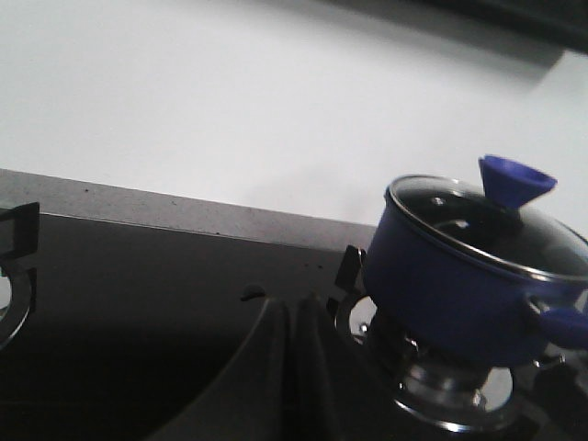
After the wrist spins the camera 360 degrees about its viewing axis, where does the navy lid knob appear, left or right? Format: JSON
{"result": "right"}
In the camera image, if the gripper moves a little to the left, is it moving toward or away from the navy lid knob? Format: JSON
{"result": "away from"}
